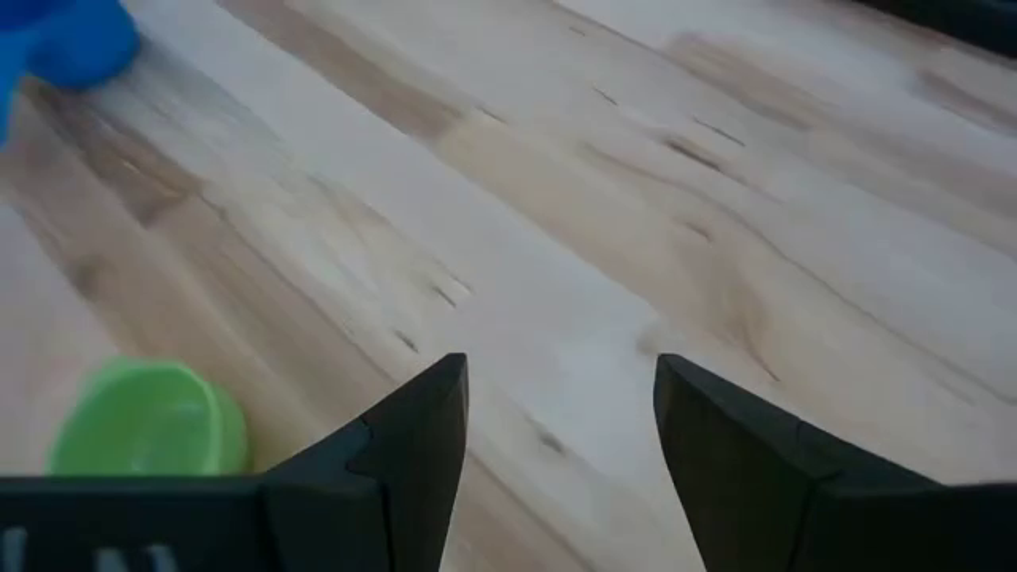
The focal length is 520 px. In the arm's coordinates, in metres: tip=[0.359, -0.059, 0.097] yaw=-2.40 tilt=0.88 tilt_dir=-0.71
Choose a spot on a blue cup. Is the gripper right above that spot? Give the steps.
Blue cup: pixel (69, 38)
Spot straight below the gripper: (583, 469)
Gap right in the picture: about -0.288 m
Gap up in the picture: about 0.244 m
Picture right, in the arm's axes = (cos(yaw), sin(yaw)) = (cos(-2.40), sin(-2.40)) = (-0.737, -0.675)
Picture up, in the arm's axes = (-sin(yaw), cos(yaw)) = (0.675, -0.737)
Move = gap right * picture right + gap up * picture up = -0.288 * (-0.737, -0.675) + 0.244 * (0.675, -0.737) = (0.377, 0.015) m
New position = tip + move = (0.359, -0.059) + (0.377, 0.015) = (0.736, -0.044) m
Distance to move = sqrt(0.377^2 + 0.015^2) = 0.377 m
Lined up (within 0.02 m)? 0.377 >= 0.02, so no
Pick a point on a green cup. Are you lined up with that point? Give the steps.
Green cup: pixel (153, 426)
Spot straight below the gripper: (583, 469)
Gap right in the picture: about -0.178 m
Gap up in the picture: about 0.018 m
Picture right, in the arm's axes = (cos(yaw), sin(yaw)) = (cos(-2.40), sin(-2.40)) = (-0.737, -0.675)
Picture up, in the arm's axes = (-sin(yaw), cos(yaw)) = (0.675, -0.737)
Move = gap right * picture right + gap up * picture up = -0.178 * (-0.737, -0.675) + 0.018 * (0.675, -0.737) = (0.143, 0.107) m
New position = tip + move = (0.359, -0.059) + (0.143, 0.107) = (0.502, 0.048) m
Distance to move = sqrt(0.143^2 + 0.107^2) = 0.179 m
Lined up (within 0.02 m)? 0.179 >= 0.02, so no
